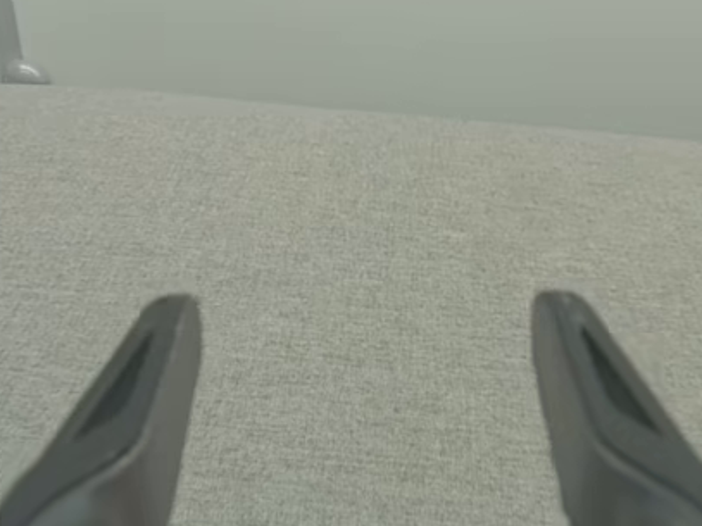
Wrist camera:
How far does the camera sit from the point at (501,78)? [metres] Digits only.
0.683
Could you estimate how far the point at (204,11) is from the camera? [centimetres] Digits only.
67.5
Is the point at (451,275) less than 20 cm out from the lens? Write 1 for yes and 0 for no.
0
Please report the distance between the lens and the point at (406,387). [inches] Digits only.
11.0
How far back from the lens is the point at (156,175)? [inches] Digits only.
14.9
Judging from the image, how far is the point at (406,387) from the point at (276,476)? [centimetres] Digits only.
5.5
